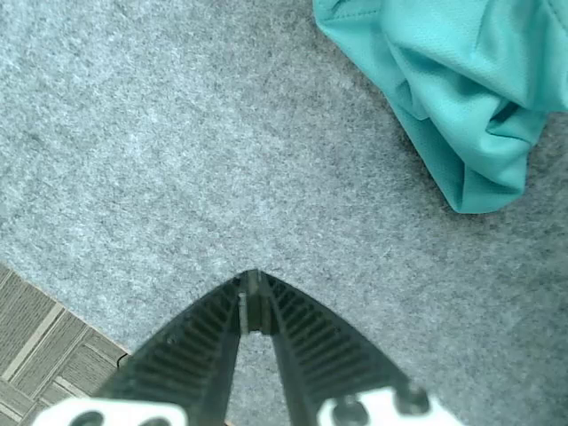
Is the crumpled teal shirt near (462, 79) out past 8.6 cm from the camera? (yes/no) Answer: yes
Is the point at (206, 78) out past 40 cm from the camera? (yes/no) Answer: no
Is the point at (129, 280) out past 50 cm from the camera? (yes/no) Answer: no
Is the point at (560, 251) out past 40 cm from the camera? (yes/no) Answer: no
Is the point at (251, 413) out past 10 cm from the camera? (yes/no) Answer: yes
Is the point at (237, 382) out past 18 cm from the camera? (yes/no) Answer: yes
